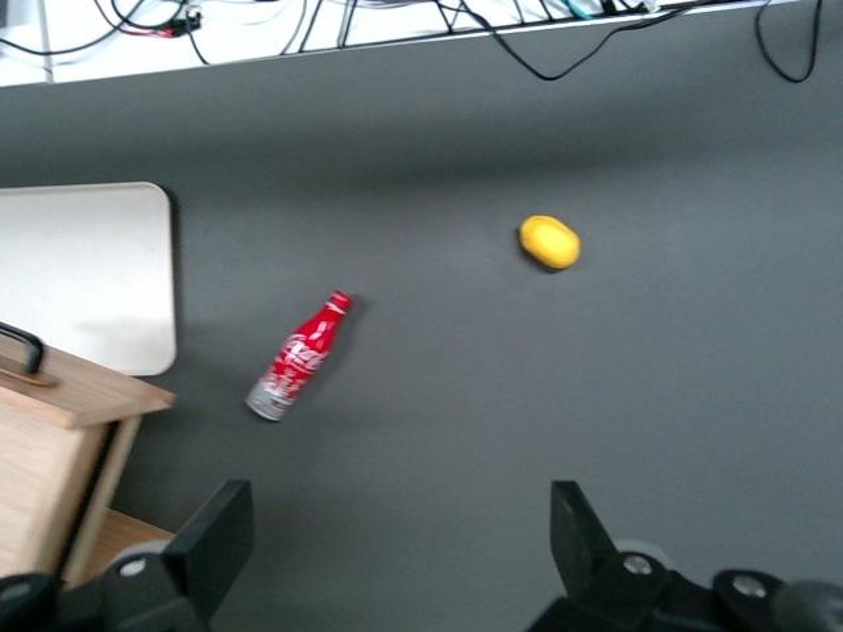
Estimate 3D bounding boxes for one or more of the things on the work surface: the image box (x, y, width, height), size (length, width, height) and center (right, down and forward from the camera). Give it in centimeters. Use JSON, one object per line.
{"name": "yellow lemon", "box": [519, 216, 62, 54], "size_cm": [8.2, 5.4, 4.2], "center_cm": [16.7, -9.7, 66.7]}

